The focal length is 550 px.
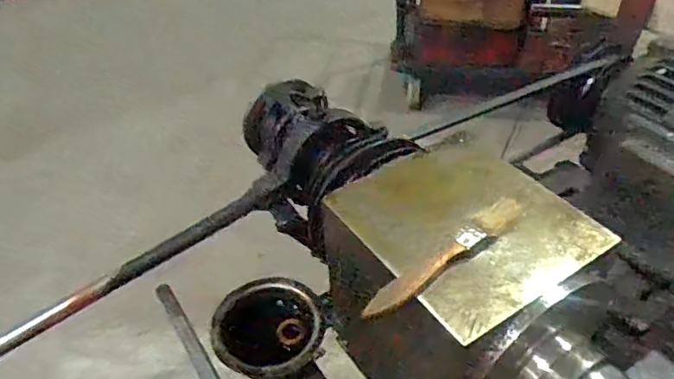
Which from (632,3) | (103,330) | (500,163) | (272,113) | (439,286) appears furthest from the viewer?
(103,330)

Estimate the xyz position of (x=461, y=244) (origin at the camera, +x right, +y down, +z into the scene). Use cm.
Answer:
(9.0, 4.0, 40.1)

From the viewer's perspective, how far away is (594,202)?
62.6 centimetres

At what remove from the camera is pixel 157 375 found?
1557mm

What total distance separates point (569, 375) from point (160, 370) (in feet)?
4.598

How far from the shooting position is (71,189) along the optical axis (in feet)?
1.772

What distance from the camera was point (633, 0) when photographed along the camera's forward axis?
0.840m

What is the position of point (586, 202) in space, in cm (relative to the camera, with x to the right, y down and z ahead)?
(28.5, 1.5, 63.3)

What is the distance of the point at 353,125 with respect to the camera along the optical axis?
0.613 m

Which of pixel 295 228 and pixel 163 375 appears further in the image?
pixel 163 375

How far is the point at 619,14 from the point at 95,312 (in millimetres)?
1209

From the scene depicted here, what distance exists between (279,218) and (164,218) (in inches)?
13.58

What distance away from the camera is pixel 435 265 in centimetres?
39.4

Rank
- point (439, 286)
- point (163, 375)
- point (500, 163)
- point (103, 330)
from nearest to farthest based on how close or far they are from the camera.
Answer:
point (439, 286), point (500, 163), point (103, 330), point (163, 375)

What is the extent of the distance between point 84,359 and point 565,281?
4.121 feet

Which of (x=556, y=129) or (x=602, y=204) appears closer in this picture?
(x=602, y=204)

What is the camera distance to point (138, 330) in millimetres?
1426

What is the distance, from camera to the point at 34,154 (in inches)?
15.21

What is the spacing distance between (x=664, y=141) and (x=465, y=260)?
0.292 metres

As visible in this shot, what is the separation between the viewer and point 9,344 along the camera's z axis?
0.486 metres

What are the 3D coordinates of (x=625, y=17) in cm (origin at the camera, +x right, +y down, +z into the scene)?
(44.9, -26.7, 86.3)

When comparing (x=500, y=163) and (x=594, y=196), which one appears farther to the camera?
(x=594, y=196)

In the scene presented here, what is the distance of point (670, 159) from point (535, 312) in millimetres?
278
